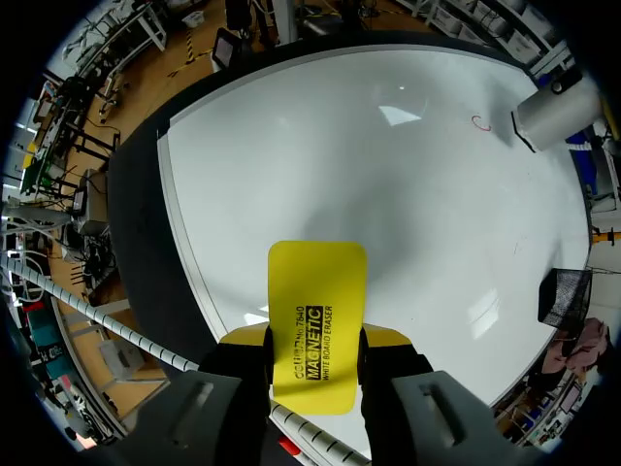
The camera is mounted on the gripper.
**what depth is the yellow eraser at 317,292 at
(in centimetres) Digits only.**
9

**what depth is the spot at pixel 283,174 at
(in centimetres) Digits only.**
17

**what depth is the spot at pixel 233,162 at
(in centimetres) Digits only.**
17

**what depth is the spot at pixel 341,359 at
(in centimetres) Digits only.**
9

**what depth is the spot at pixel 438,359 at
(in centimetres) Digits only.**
16

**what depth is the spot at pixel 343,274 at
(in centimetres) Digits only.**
9

